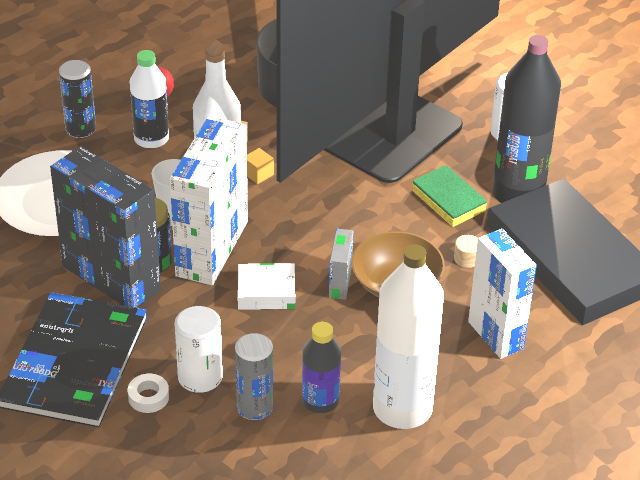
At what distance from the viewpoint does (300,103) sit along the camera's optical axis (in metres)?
2.564

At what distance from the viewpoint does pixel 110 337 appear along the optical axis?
2.478m

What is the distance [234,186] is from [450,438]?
1.737 feet

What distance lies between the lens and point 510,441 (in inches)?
93.12

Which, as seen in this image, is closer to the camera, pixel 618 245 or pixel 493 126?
pixel 618 245

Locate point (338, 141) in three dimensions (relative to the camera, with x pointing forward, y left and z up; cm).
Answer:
(283.2, -3.2, 16.9)

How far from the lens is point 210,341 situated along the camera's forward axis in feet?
7.715

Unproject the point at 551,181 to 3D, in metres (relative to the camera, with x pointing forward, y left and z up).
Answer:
(2.781, -0.391, 0.099)

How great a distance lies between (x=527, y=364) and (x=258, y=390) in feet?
1.387

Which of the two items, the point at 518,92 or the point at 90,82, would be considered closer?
the point at 518,92

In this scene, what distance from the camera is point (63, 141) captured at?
283.5 centimetres

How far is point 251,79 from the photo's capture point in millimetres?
2970

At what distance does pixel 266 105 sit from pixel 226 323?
1.764 feet

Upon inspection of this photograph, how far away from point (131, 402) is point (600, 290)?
2.417 feet

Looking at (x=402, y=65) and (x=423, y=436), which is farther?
(x=402, y=65)

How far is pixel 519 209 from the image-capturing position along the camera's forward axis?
2.667 m

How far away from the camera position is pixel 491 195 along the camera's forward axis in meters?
2.752

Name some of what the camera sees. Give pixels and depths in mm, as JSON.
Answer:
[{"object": "bottle", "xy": [407, 342], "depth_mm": 2255}, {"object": "cube", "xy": [259, 166], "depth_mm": 2740}]
